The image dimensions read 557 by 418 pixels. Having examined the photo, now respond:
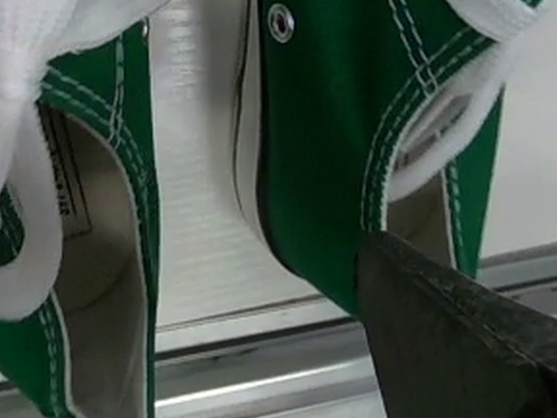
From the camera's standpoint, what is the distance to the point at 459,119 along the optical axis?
0.539 ft

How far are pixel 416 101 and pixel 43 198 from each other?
0.08 metres

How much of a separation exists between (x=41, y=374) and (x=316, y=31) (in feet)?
0.30

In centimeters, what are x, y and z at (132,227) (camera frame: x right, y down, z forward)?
(-3.0, 0.4, 15.3)

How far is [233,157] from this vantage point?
0.23m

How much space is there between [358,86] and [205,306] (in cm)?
11.2

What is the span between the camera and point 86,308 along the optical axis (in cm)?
16.1

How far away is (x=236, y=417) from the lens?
0.922 ft

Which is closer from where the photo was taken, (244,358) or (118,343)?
(118,343)

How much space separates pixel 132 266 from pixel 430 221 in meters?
0.08

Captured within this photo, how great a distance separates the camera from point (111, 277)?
16.0 centimetres

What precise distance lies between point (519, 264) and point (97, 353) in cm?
18.9

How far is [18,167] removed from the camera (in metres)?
0.11

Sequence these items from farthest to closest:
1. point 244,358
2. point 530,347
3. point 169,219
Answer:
point 244,358 → point 169,219 → point 530,347

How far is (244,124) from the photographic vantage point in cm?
20.9

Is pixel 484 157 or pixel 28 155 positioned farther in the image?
pixel 484 157

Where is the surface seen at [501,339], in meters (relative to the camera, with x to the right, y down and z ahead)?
(0.026, 0.015, 0.095)

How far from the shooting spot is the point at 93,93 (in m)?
0.12

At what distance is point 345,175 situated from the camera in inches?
6.98

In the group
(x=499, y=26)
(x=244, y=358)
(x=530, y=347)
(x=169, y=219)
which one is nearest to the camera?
(x=530, y=347)

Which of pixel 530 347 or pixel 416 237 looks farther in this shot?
pixel 416 237

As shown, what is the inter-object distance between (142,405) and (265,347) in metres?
0.12

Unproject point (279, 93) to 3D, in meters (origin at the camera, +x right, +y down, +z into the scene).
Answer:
(0.000, -0.028, 0.182)
